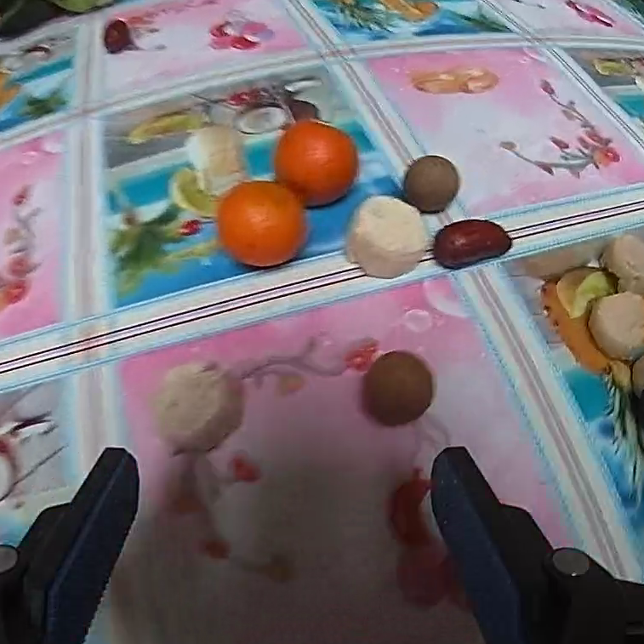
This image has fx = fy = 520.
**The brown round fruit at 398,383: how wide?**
0.020 m

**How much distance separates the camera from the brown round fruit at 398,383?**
0.145 m

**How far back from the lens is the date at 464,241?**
0.179 m

